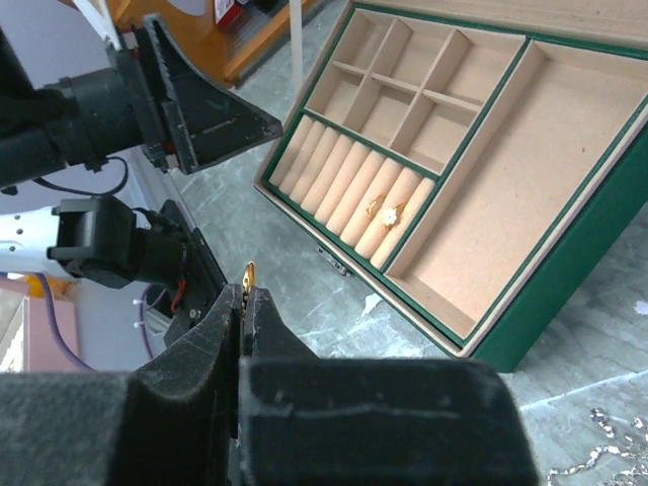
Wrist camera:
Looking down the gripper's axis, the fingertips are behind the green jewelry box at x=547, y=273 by 4.2 centimeters.
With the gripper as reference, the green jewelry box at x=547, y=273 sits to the right.
